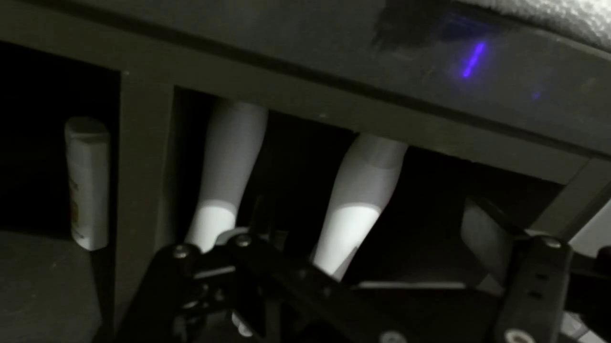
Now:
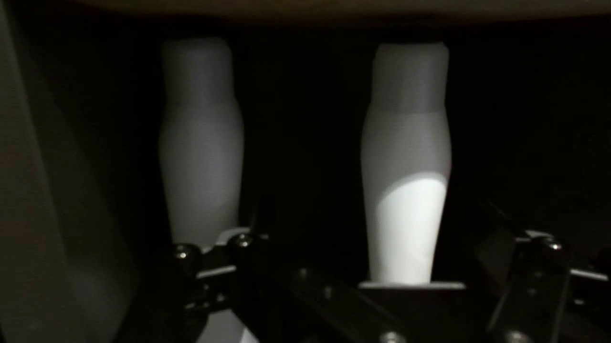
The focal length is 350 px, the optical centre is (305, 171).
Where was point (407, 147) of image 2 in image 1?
[364, 186]
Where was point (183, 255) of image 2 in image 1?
on the gripper
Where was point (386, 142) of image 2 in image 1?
[353, 177]
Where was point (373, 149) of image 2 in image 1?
[343, 177]
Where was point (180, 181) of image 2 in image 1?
[213, 156]
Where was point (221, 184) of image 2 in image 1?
[239, 165]
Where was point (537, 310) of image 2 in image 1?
on the gripper
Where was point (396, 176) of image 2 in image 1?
[351, 201]
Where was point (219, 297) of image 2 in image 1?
on the gripper
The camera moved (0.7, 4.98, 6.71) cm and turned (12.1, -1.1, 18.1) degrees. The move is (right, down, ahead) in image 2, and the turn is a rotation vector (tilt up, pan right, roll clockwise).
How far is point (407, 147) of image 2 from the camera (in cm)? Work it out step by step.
In image 1: (364, 186)
Lens distortion: small
With the camera's turn undone = (364, 186) rotated by (-12.1, 1.1, -18.1) degrees = (386, 240)
Disparity in y = 240 - 147 = 93 px
Pixels from centre = 240 - 171 = 69 px
Depth = (focal length * move down - pixels from centre * move ahead) / disparity = (350 * 4.98 - 69 * 6.71) / 93 = (1743 - 462.99) / 93 = 1280.01 / 93 = 13.8 cm
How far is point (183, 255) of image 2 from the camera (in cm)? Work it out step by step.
In image 1: it moves with the camera, so can't triangulate
Depth by eye ≈ 10.5 cm
